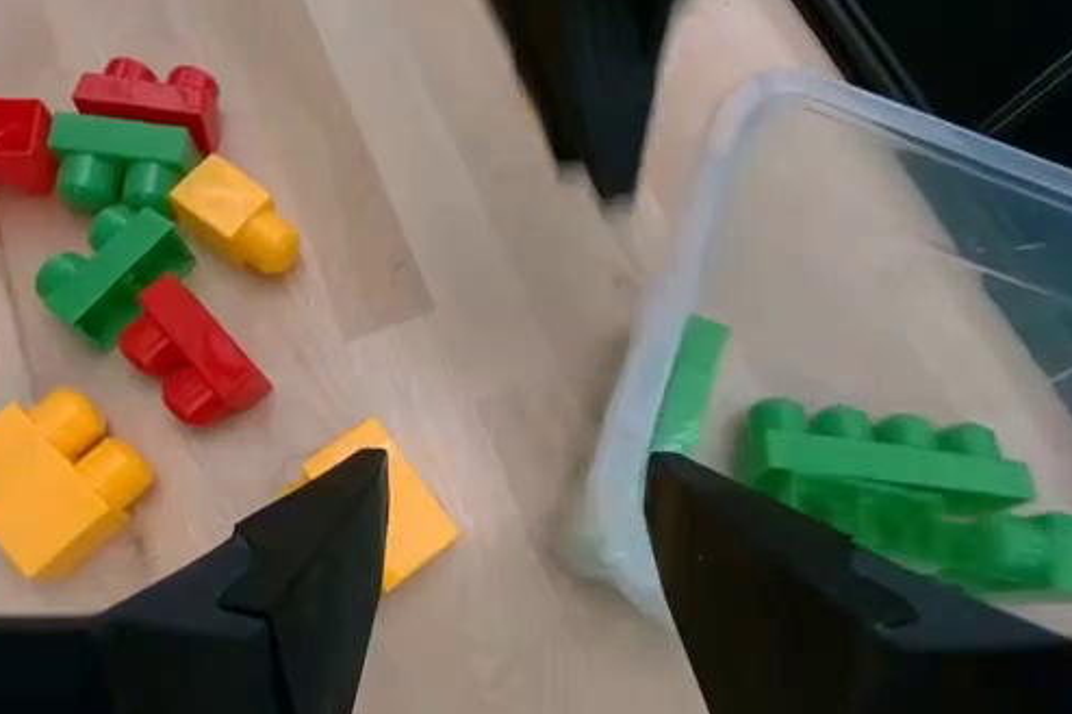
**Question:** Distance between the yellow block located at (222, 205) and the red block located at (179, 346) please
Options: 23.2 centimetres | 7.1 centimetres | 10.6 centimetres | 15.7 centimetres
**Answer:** 7.1 centimetres

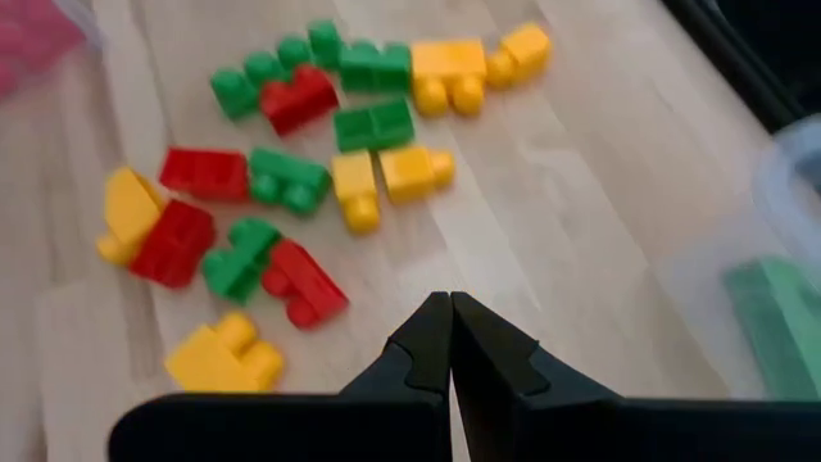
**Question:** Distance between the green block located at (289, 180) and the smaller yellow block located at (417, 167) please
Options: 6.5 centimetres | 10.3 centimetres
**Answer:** 10.3 centimetres

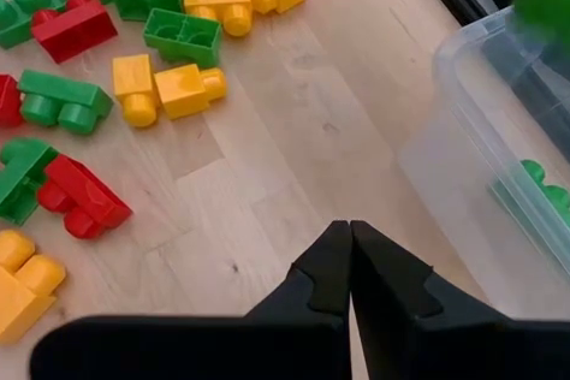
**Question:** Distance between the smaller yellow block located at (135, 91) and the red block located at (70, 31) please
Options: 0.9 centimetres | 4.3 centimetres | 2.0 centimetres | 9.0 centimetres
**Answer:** 9.0 centimetres

